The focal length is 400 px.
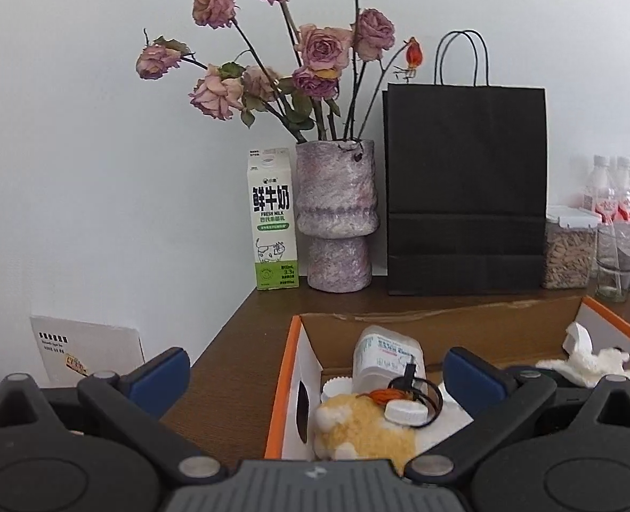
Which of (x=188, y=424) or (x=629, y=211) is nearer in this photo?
(x=188, y=424)

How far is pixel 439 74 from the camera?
0.584 meters

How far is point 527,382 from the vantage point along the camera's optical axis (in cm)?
9.0

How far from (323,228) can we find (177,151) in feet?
1.182

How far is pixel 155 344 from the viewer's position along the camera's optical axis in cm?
88.9

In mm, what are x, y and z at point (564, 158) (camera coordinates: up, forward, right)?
(181, 626, 467)

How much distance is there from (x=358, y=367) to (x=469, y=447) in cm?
28.6

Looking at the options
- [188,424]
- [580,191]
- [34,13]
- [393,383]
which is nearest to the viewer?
[393,383]

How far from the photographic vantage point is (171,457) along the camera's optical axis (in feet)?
0.201

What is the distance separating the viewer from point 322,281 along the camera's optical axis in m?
0.663

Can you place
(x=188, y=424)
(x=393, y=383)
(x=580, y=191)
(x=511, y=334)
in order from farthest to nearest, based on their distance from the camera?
(x=580, y=191)
(x=511, y=334)
(x=188, y=424)
(x=393, y=383)

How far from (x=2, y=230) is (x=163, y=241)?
1.952ft

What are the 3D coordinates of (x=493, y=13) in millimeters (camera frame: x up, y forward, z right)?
(443, 576, 326)

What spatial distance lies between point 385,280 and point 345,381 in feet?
1.150

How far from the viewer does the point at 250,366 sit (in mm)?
445

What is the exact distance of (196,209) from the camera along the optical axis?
2.550 ft

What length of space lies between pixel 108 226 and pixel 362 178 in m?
0.592

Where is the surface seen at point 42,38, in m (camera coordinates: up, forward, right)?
(0.548, 0.721, -0.693)

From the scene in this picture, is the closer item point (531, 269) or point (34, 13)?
point (531, 269)

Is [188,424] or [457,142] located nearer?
[188,424]

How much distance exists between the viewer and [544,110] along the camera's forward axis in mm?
505

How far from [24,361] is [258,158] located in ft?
3.532

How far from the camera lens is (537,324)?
39.3cm
